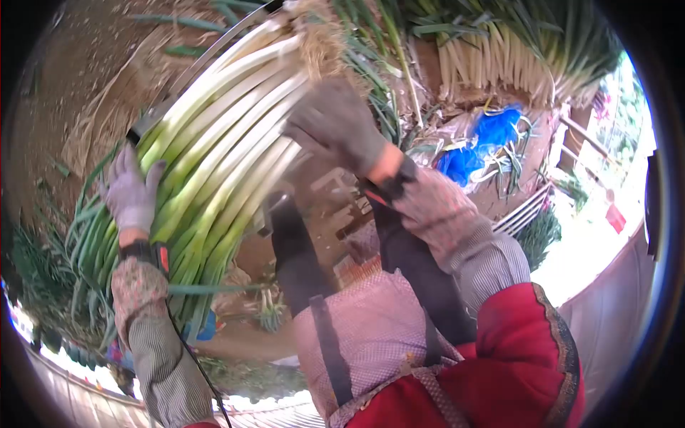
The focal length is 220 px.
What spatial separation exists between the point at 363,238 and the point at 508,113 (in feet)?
3.399

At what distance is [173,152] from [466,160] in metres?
1.234

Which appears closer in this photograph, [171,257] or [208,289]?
[171,257]

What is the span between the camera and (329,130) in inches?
8.89

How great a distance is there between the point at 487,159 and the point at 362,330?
130.3 cm

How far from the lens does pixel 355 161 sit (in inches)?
10.08

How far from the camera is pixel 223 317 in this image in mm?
1399

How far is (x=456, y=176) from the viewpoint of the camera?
107.8 centimetres

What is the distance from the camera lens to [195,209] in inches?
13.28

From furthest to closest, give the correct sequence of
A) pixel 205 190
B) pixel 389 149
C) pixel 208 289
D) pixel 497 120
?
pixel 497 120, pixel 208 289, pixel 205 190, pixel 389 149

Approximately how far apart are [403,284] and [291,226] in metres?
0.329

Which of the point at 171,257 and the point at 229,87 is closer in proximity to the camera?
the point at 229,87

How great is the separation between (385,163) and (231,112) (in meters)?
0.252

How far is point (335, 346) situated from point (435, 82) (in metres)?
0.965

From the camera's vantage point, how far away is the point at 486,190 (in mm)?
1395

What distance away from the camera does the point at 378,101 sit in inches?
27.13

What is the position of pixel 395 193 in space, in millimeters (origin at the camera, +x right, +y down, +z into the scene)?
(86, -15, 271)

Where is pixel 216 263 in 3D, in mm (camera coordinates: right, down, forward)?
(-228, 118, 393)

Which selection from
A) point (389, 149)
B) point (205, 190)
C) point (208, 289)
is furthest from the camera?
point (208, 289)

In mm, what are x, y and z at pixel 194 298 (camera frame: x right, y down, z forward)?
(-305, 211, 398)

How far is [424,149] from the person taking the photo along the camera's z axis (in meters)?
0.924

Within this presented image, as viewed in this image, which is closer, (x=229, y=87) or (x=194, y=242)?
(x=229, y=87)

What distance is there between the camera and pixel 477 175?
1.214m
